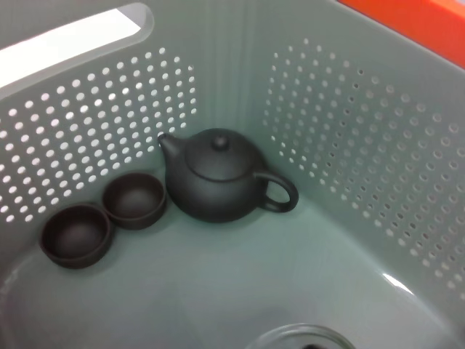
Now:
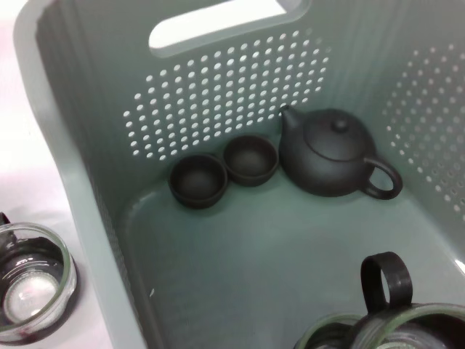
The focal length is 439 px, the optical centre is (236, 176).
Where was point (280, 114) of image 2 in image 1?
[159, 144]
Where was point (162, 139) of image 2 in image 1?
[21, 198]
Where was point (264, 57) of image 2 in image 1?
[121, 85]
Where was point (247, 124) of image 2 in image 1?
[125, 162]
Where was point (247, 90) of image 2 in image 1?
[112, 125]
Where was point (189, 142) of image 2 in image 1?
[59, 194]
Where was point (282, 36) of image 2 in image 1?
[134, 60]
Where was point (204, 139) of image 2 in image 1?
[77, 188]
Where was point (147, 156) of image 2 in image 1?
[8, 220]
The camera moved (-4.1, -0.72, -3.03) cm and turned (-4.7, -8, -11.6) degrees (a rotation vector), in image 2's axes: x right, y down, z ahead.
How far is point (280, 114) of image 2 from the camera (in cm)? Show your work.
Match in image 1: (159, 144)
Lens distortion: small
Corrected for the turn = (159, 144) rotated by (4.7, 8, 11.6) degrees = (232, 100)
Disparity in x = 232 - 280 = -48 px
Pixels from centre = 232 - 236 = -4 px
Depth = (focal length * move right - pixels from centre * move ahead) / disparity = (439 * (-4.1) - (-4) * (-3.03)) / (-48) = (-1799.9 - 12.12) / (-48) = -1812.02 / (-48) = 37.8 cm
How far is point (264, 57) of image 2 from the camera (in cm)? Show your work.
Match in image 1: (121, 85)
Lens distortion: small
Corrected for the turn = (121, 85) rotated by (4.7, 8, 11.6) degrees = (206, 34)
Disparity in x = 206 - 264 = -58 px
Pixels from centre = 206 - 236 = -30 px
Depth = (focal length * move right - pixels from centre * move ahead) / disparity = (439 * (-4.1) - (-30) * (-3.03)) / (-58) = (-1799.9 - 90.9) / (-58) = -1890.8 / (-58) = 32.6 cm
